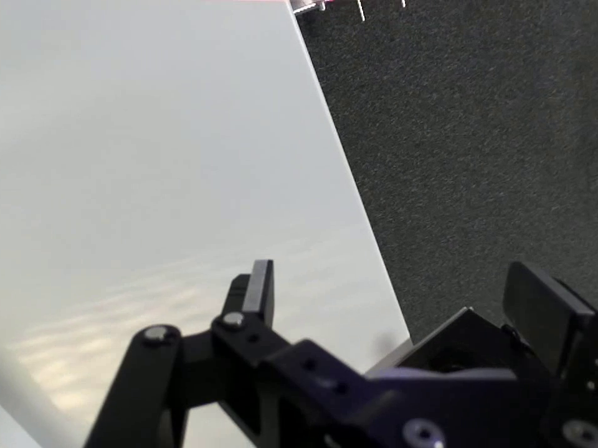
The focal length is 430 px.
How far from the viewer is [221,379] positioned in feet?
0.373

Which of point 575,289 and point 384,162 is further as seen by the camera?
point 575,289

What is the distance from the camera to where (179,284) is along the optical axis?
12.82 inches

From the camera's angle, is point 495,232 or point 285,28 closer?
point 285,28

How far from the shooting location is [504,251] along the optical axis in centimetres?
191.4

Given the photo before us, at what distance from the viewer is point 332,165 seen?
0.349m

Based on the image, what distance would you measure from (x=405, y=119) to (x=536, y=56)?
654 mm

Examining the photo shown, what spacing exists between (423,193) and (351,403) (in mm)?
1625

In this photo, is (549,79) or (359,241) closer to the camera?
(359,241)

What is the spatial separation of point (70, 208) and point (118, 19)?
12.4cm

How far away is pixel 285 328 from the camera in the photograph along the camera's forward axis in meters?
0.374

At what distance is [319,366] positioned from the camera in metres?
0.090

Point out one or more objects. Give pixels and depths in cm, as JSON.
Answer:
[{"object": "door", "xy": [465, 340], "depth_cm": 40.9}]

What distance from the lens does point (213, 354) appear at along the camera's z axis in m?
0.112

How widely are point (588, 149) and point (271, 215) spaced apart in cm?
213.7

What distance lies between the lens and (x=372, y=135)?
1.463m

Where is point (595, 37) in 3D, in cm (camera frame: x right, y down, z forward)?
(124.9, -78.8, 178.0)

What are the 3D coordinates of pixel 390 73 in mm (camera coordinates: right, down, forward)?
(308, -505, 1427)
